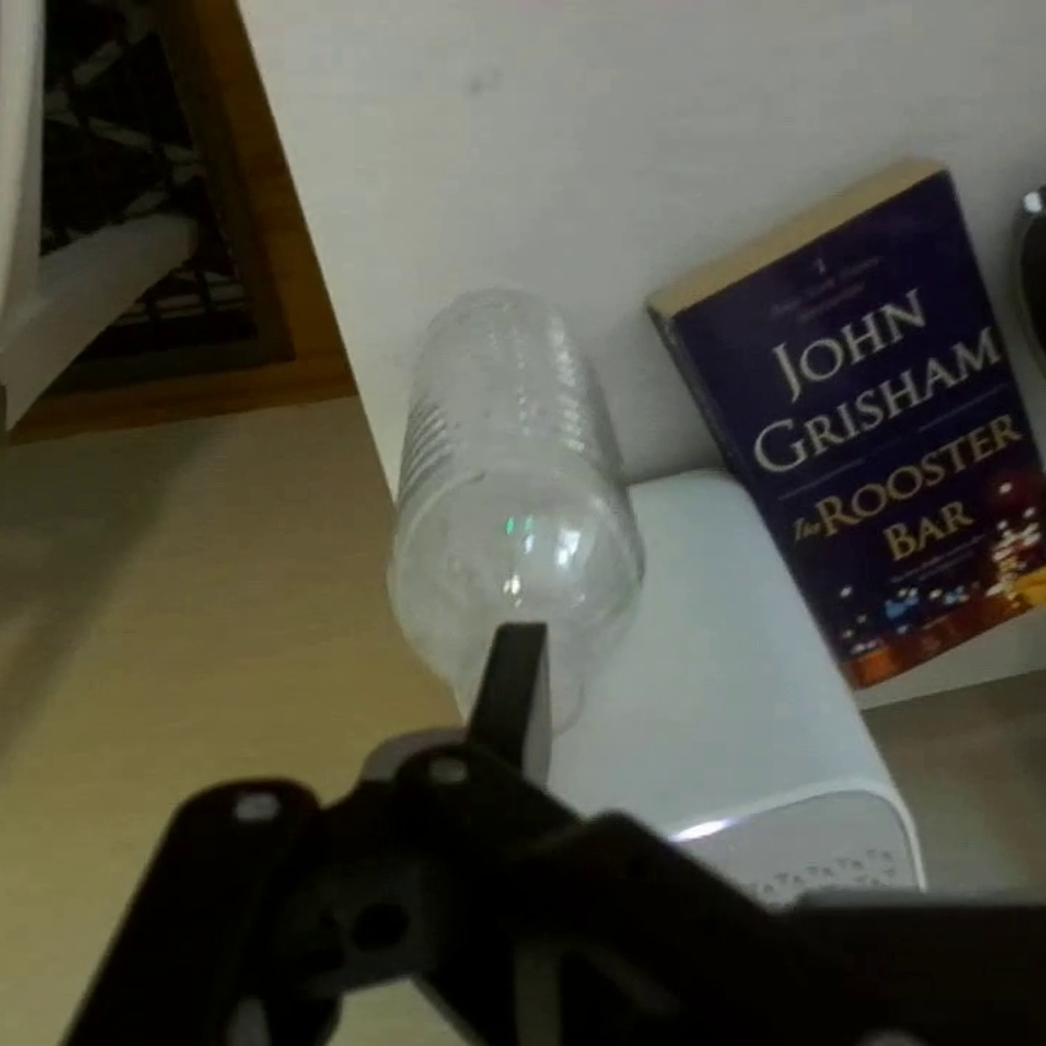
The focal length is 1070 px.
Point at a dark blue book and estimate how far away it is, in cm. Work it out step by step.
Position in the image: (830, 336)
Edges: (752, 494), (1010, 365)
Span in pixels = sqrt((1010 - 752)^2 + (494 - 365)^2) = 288 px
True span: about 10.4 cm
Depth = focal length * true span / span in pixels = 1070 * 10.4 / 288 = 38.6 cm
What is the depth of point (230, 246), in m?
0.972
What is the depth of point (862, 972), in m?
0.083
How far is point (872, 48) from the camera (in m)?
0.351
